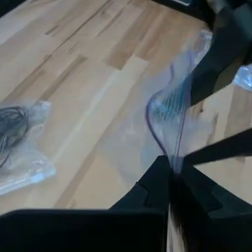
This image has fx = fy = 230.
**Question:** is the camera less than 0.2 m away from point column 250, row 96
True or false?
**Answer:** False.

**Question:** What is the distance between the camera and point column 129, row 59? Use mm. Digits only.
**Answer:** 456

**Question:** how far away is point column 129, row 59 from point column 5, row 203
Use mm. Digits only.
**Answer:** 325

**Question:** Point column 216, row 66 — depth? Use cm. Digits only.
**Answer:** 13.5

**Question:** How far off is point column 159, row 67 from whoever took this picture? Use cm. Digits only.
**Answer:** 45.5

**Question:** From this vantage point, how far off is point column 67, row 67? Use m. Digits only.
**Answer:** 0.424

